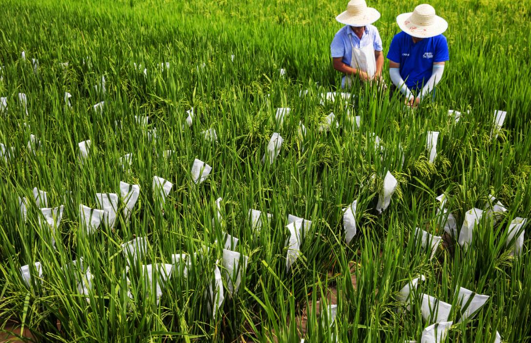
the white paper bag at (233, 270) depth value (centimetres):
342
the pollination bag on rice plant at (215, 292) / the straw hat at (422, 22) distance (centimetres):
266
the straw hat at (422, 22) distance from viewpoint (centimetres):
497
nearer of the point at (267, 262) and the point at (369, 69):
point at (267, 262)
